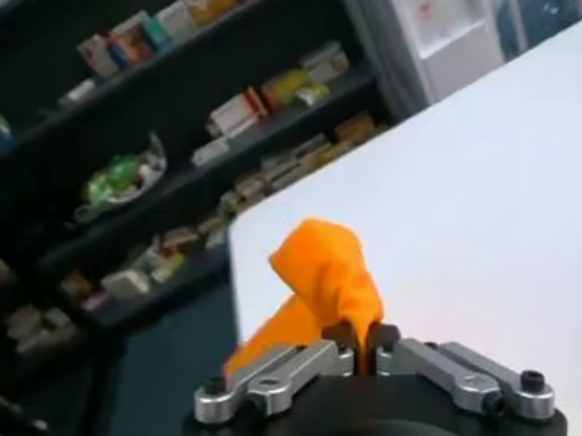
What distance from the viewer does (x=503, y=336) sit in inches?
12.37

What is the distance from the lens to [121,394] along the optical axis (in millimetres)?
1745

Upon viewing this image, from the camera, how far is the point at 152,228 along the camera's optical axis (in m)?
2.04

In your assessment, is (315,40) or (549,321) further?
(315,40)

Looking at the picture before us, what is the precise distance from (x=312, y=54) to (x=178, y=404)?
49.85 inches

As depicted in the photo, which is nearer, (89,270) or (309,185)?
(309,185)

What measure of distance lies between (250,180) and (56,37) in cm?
79.7

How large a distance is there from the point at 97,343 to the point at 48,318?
0.32m

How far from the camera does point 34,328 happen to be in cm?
204.6

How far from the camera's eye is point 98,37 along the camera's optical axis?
5.238 feet

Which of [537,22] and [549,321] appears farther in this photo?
[537,22]

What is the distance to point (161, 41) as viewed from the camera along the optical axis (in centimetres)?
158.6

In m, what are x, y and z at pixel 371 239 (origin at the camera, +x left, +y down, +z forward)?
(-0.078, 0.021, 0.455)

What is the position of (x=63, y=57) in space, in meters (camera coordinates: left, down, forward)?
(0.753, -0.533, 1.660)

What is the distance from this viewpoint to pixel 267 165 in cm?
189.7

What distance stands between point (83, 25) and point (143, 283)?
931 mm

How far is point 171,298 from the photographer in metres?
2.02

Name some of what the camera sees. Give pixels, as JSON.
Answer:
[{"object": "orange cloth", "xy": [330, 283]}]
